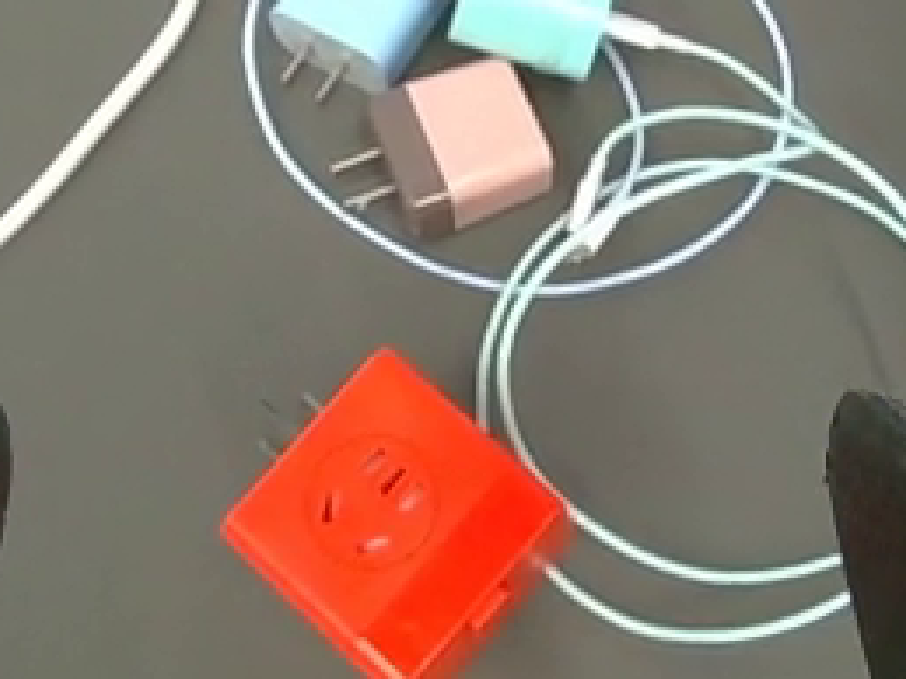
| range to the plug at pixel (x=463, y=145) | 15 inches |
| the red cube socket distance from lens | 12 inches |
